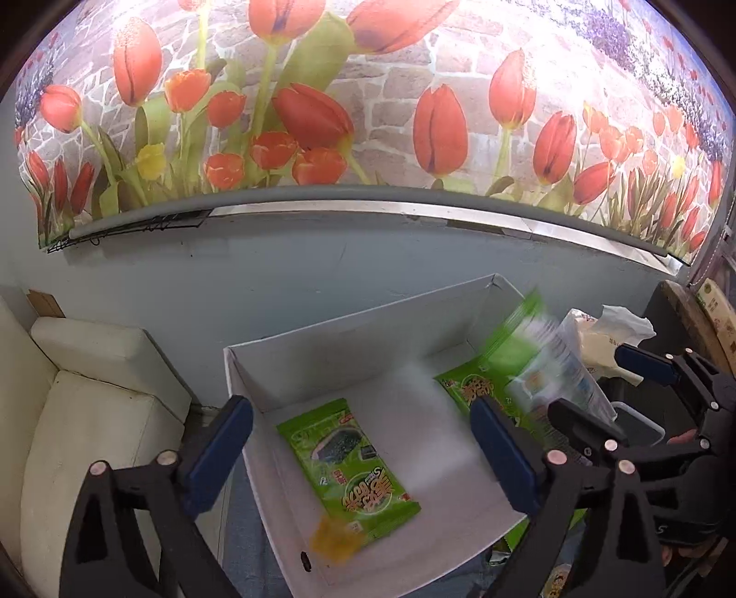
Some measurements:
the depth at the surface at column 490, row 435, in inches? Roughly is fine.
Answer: Looks like 4 in.
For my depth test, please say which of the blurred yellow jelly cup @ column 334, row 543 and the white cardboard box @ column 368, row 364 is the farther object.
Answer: My answer is the white cardboard box.
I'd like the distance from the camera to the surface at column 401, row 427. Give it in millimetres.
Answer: The camera is 280 mm from the surface at column 401, row 427.
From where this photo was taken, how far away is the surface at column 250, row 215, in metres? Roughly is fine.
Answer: Close to 0.35 m.
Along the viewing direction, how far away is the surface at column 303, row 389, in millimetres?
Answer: It's about 276 mm away.
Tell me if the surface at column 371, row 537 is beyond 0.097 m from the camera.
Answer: yes
